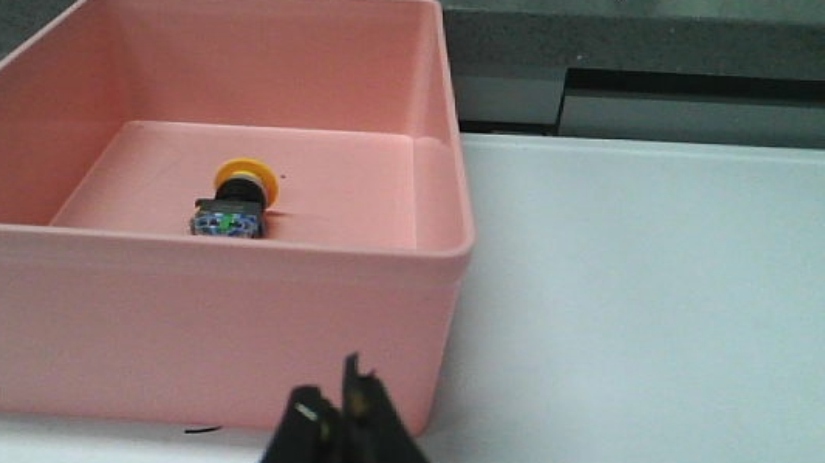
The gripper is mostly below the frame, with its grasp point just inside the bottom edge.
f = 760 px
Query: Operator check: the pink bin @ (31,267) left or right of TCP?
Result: Left, that's it.
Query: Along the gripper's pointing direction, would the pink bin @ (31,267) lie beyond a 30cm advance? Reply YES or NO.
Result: NO.
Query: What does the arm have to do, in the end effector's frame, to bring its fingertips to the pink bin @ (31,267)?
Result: It's 11.1cm to the left, 3.9cm down and 15.9cm forward in the gripper's frame.
